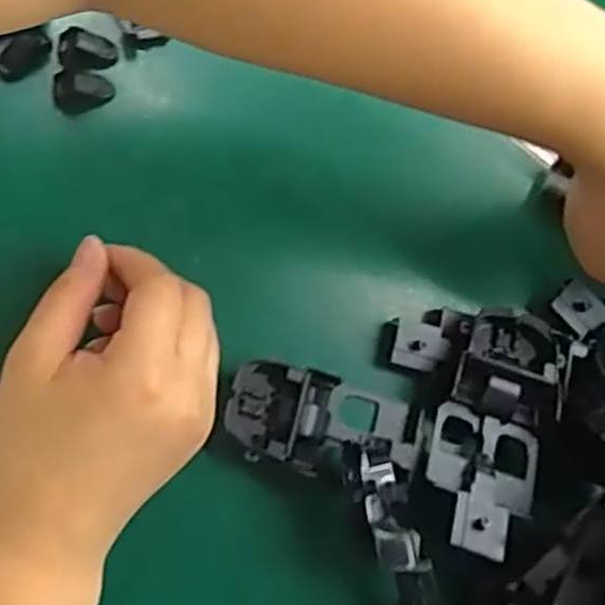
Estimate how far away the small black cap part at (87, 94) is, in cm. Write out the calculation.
Edge pixels: (51, 92), (115, 92)
True size ≈ 3.1 cm
Apparent size = 115 − 51 = 64 px
Focal length ≈ 740 px
Depth = focal length × true size ÷ apparent size = 740 × 3.1 ÷ 64 = 35.8 cm
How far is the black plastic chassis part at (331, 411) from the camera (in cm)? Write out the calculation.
Edge pixels: (224, 401), (415, 452)
True size ≈ 8.5 cm
Apparent size = √((415 − 224)² + (452 − 401)²) = 198 px
Depth = focal length × true size ÷ apparent size = 740 × 8.5 ÷ 198 = 31.8 cm
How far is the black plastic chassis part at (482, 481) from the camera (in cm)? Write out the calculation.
Edge pixels: (487, 415), (487, 560)
True size ≈ 6.0 cm
Apparent size = 560 − 415 = 145 px
Depth = focal length × true size ÷ apparent size = 740 × 6.0 ÷ 145 = 30.6 cm
